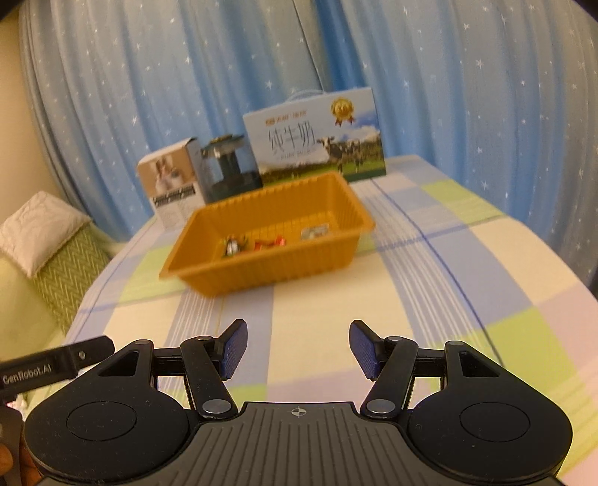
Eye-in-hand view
The camera is separated from pixel (511,348) by 19.8 centimeters.
The camera sees pixel (344,145) at a depth of 55.2 centimeters.
When pixel (89,212) and pixel (191,243) are compared by distance to the camera, the closer is pixel (191,243).
The depth of pixel (133,226) exceeds that of pixel (153,109) by 38.3 centimeters.
Pixel (311,172) is at a depth of 58.3 centimeters.
